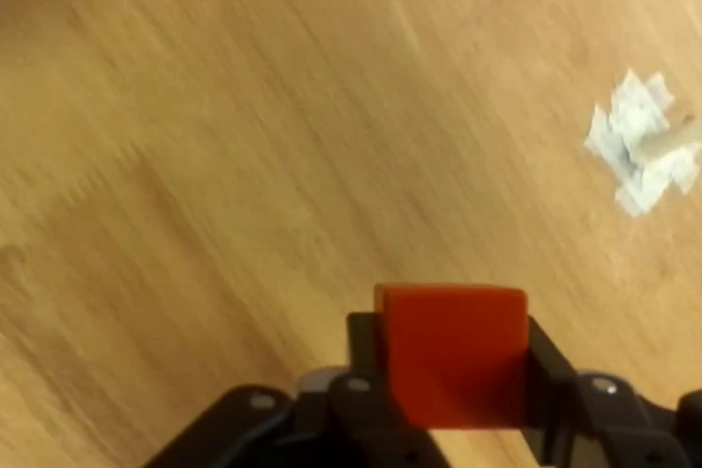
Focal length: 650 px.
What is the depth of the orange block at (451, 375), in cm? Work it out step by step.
Physical size ≈ 3.3 cm
Edges: (451, 285), (451, 427)
Size in pixels = 427 − 285 = 142 px
Distance from the camera = focal length × physical size / size in pixels = 650 × 3.3 / 142 = 15.1 cm
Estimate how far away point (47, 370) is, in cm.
18.6
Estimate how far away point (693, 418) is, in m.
0.119
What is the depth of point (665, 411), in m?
0.127
